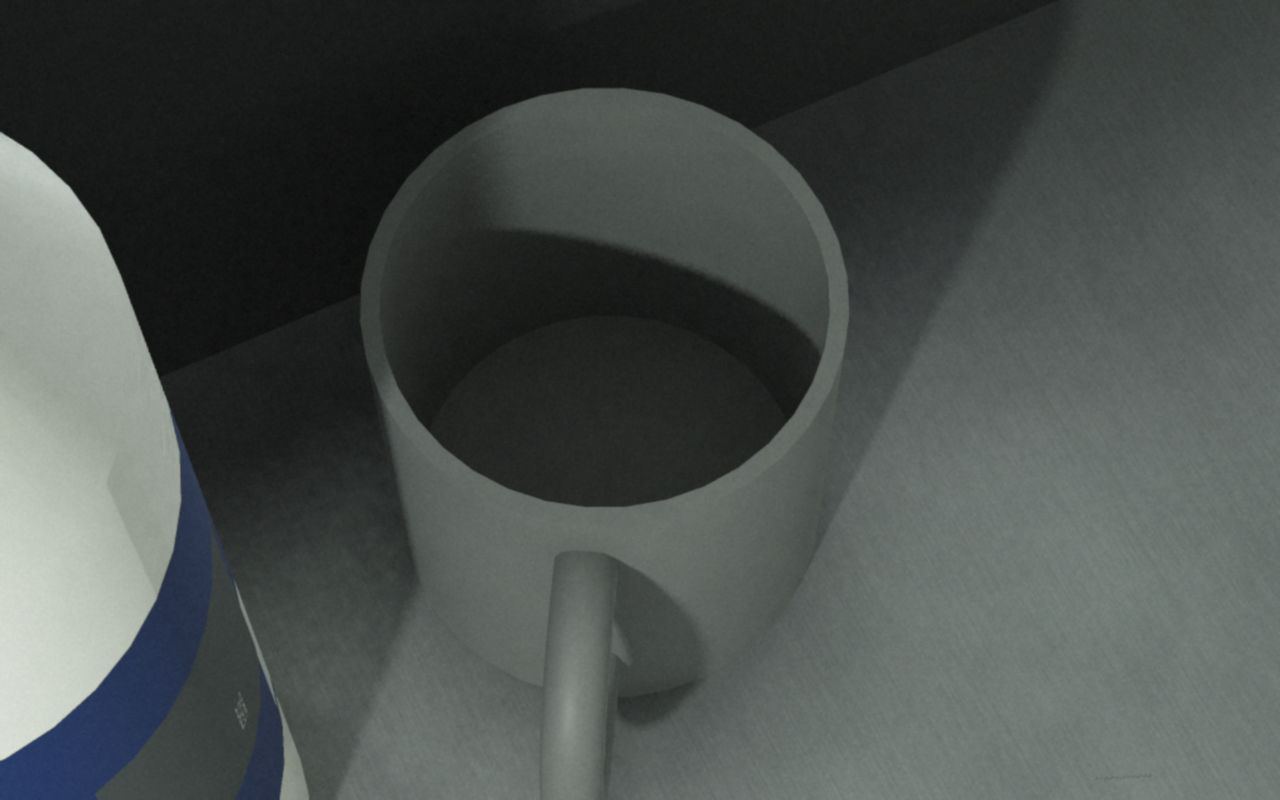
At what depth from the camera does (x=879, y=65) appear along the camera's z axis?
543 mm

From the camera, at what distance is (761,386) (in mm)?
515

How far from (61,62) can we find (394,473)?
8.8 centimetres

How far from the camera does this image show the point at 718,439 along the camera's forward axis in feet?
1.674

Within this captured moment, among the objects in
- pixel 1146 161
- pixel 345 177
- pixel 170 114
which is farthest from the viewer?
pixel 1146 161

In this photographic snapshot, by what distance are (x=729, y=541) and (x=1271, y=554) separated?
0.119 m

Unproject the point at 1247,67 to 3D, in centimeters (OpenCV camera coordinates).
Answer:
(11.9, -6.5, 54.7)

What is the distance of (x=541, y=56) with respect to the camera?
482mm

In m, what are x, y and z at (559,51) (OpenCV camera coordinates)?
(-0.014, -0.060, 0.484)

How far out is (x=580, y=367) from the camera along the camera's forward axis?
516 mm

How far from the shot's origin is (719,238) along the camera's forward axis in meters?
0.480

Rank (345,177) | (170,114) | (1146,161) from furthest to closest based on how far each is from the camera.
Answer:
(1146,161)
(345,177)
(170,114)

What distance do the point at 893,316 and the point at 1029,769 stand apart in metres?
0.090

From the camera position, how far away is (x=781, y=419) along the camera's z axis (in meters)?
0.512

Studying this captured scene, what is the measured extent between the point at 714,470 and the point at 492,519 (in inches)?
3.42

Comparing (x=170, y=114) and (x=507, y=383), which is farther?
(x=507, y=383)

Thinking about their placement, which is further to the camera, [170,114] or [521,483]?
[521,483]

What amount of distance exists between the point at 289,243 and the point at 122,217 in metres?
0.040

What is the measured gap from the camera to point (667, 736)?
0.491 m

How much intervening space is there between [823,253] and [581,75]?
76 mm

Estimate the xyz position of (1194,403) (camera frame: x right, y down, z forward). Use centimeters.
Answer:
(10.2, 0.1, 51.8)

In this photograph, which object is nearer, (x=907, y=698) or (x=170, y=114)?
(x=170, y=114)

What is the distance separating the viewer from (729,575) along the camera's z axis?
455 millimetres
